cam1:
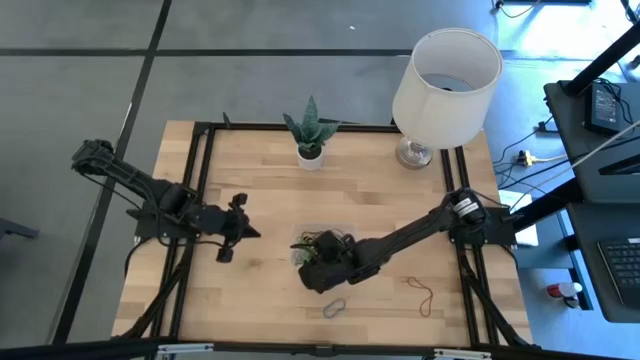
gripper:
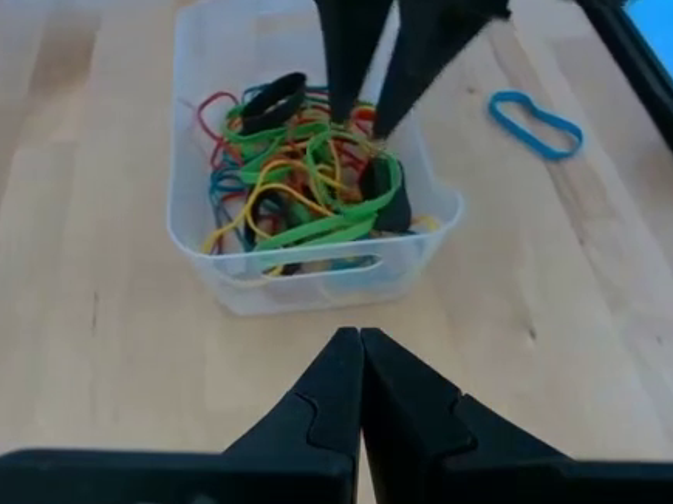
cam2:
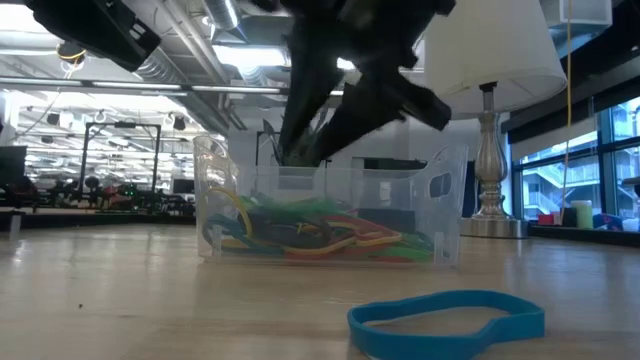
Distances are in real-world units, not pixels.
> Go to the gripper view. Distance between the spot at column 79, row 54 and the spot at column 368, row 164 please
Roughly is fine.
28 cm
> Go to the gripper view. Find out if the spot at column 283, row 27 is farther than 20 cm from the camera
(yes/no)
yes
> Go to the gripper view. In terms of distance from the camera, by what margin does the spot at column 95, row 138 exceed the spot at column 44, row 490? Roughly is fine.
32 cm
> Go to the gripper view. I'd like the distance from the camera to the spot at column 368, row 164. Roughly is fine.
31 cm
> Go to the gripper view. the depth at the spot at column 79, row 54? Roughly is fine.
41 cm
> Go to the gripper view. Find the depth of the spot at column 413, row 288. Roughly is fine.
30 cm
